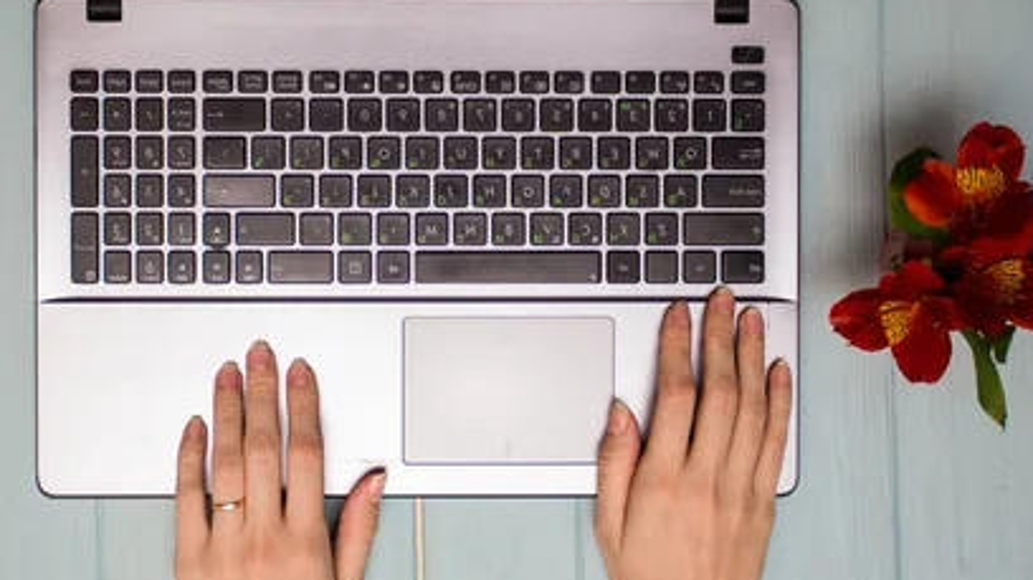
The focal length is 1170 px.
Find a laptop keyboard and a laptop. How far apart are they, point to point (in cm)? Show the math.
Laptop keyboard: at (419, 178), depth: about 51.4 cm
Laptop: at (411, 110), depth: about 51.5 cm
Gap across the image: about 3.0 cm
Depth gap = 51.5 - 51.4 = 0.1 cm
Total distance = sqrt(gap across the image^2 + depth gap^2) = sqrt(3.0^2 + 0.1^2) = 3.0 cm
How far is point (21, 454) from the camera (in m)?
0.560
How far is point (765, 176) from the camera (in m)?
0.517
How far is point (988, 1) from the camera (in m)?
0.563
